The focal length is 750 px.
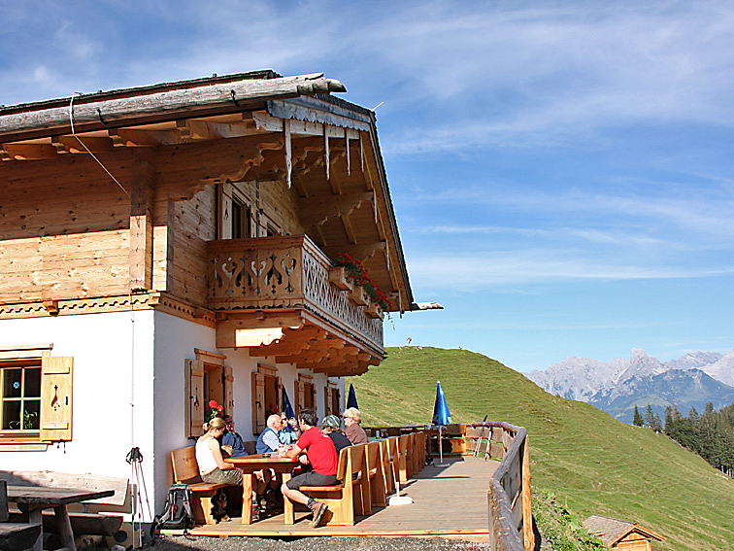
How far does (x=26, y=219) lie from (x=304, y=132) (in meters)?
4.30

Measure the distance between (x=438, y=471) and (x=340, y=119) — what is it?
871 cm

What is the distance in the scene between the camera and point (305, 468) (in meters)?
10.5

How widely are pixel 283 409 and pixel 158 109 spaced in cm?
860

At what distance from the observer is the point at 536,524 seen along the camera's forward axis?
14.6 meters

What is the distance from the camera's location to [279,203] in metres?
16.9

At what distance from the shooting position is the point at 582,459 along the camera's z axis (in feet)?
209

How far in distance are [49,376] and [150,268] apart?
203 centimetres

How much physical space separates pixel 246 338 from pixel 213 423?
1929 mm

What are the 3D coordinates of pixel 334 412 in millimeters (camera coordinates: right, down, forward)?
(-1006, 4230, 23014)

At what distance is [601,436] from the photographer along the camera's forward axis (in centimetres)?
7441

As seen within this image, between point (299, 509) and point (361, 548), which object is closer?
point (361, 548)

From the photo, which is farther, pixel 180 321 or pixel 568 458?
pixel 568 458

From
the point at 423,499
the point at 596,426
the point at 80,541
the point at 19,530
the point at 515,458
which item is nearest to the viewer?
the point at 19,530

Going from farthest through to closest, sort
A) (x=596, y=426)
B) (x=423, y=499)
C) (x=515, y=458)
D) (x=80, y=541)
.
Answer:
(x=596, y=426) → (x=423, y=499) → (x=80, y=541) → (x=515, y=458)

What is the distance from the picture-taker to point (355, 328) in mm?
17406

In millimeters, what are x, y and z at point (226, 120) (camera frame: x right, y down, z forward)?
(-1765, -1953, 9365)

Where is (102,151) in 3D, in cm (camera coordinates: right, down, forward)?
(-368, -173, 1036)

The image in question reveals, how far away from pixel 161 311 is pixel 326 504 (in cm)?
346

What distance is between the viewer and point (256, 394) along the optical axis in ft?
47.1

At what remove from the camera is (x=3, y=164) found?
1114 centimetres

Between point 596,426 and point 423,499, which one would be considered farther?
point 596,426

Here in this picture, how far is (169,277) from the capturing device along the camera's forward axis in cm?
1040
